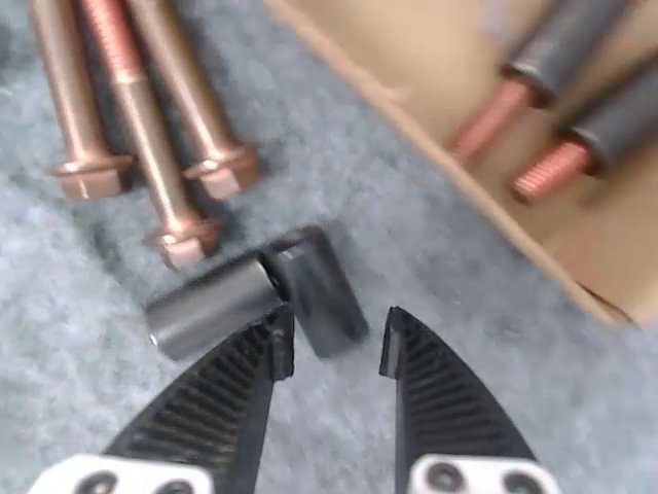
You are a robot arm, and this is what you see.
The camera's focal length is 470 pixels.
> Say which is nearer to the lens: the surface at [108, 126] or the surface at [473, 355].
It looks like the surface at [108, 126] is nearer.
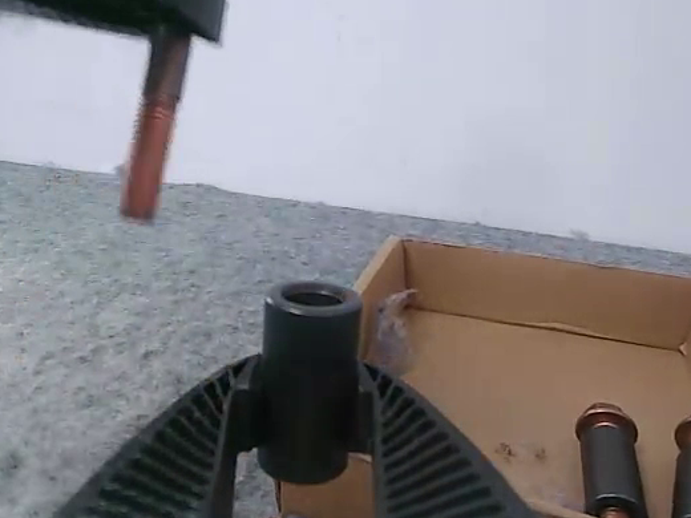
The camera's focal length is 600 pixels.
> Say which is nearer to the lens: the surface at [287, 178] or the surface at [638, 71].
It looks like the surface at [638, 71] is nearer.
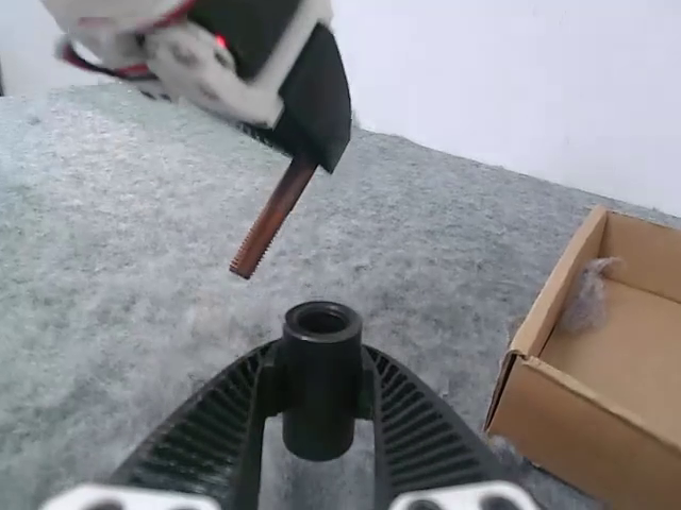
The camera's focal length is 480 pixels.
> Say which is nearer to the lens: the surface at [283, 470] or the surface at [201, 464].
It looks like the surface at [201, 464] is nearer.
